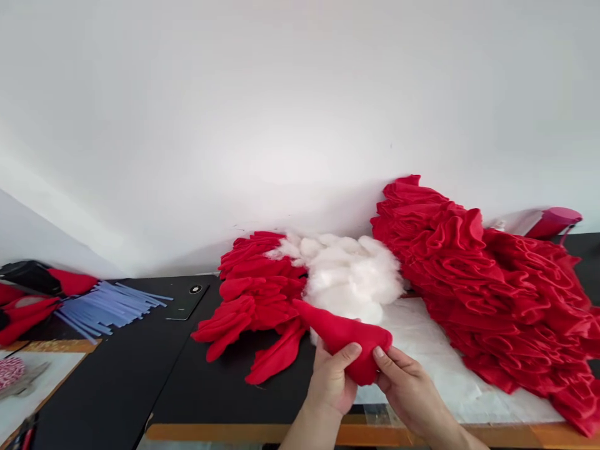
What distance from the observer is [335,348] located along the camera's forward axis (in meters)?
0.28

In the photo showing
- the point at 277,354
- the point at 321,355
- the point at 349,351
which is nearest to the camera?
the point at 349,351

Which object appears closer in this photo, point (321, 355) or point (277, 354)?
point (321, 355)

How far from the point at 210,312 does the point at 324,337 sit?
0.49 m

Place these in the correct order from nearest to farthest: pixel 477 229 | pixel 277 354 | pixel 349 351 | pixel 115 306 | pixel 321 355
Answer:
1. pixel 349 351
2. pixel 321 355
3. pixel 477 229
4. pixel 277 354
5. pixel 115 306

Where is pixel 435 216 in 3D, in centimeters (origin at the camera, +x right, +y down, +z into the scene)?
(29.2, -2.5, 42.4)

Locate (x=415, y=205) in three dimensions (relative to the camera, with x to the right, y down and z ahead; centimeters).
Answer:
(29.0, -6.4, 49.7)

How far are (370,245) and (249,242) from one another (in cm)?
39.7

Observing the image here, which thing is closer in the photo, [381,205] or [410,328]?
[410,328]

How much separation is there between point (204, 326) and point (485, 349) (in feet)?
2.05

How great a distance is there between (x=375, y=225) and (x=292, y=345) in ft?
1.63

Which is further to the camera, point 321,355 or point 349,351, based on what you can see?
point 321,355

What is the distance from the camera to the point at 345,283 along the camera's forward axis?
1.462 feet

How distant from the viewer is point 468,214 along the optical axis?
1.267 ft

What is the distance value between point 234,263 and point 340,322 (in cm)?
45.1

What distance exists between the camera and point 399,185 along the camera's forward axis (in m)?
0.54

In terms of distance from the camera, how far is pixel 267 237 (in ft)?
2.29

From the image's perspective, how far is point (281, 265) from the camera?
61.8 cm

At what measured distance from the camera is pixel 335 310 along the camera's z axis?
1.487 ft

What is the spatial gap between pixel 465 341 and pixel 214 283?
746 mm

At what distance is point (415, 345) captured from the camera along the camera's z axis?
0.46 m

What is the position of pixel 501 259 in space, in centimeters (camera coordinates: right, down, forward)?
(41.2, 9.4, 40.3)

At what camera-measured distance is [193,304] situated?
644 mm
